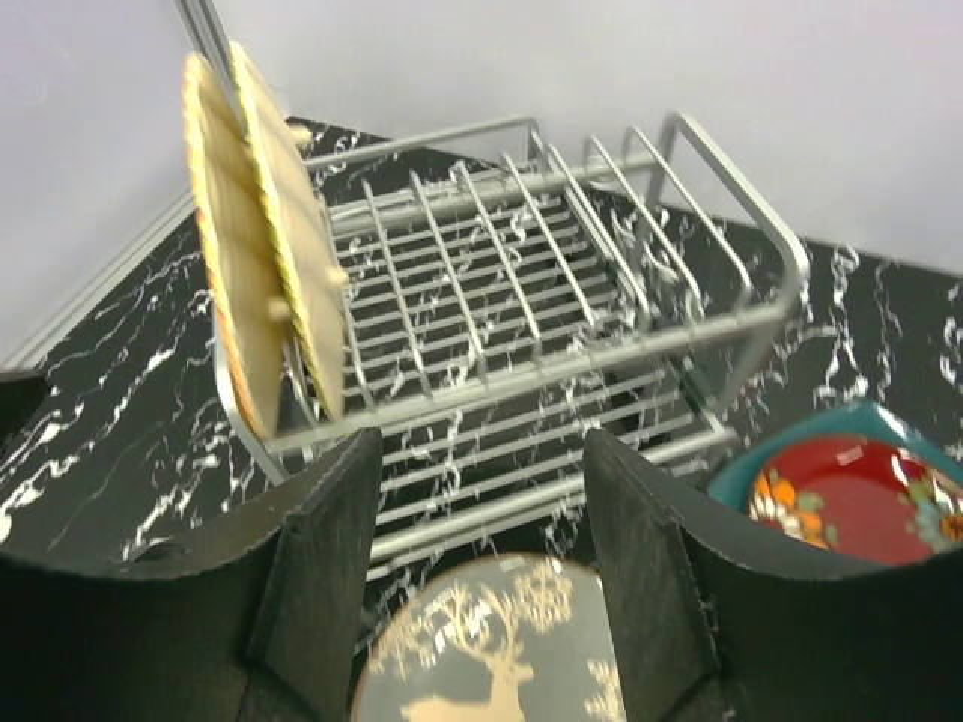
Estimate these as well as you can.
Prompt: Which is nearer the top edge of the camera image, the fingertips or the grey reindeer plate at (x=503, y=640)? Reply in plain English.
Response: The fingertips are nearer the top of the camera image than the grey reindeer plate at (x=503, y=640).

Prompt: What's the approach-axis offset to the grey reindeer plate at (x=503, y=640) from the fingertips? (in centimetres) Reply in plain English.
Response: Depth-wise, along the approach, the grey reindeer plate at (x=503, y=640) lies in front of the fingers by 3.3cm.

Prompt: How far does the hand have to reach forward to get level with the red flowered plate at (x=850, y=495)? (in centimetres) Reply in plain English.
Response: To be level with the red flowered plate at (x=850, y=495), the gripper must still advance 11.8cm.

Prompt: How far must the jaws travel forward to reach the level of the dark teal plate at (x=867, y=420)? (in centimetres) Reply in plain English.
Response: The along-axis distance from the fingertips to the dark teal plate at (x=867, y=420) works out to 17.6cm.

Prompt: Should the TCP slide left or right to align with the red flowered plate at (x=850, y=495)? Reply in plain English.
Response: The red flowered plate at (x=850, y=495) is positioned to the gripper's right.

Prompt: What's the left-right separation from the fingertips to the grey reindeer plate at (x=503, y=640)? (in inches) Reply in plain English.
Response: Measured sideways from the fingers, the position of the grey reindeer plate at (x=503, y=640) is 0.5in to the right.

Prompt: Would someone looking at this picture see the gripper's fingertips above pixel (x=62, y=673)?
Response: Yes.

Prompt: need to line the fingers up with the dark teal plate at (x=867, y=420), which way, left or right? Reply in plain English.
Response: The lateral correction needed for the dark teal plate at (x=867, y=420) is to the right.

